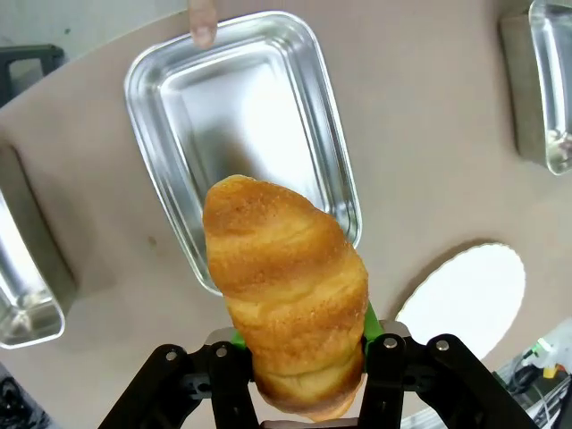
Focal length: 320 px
Query: Hey, how wide's the croissant? Give it in m.
Result: 0.05 metres
Query: How far into the scene is the croissant, counting from the camera?
Options: 0.36 metres | 0.10 metres | 0.19 metres | 0.68 metres
Result: 0.10 metres
Query: What is the Euclidean distance between the container at [240, 116] and the croissant at [289, 296]?
Options: 0.34 metres | 0.18 metres
Result: 0.18 metres
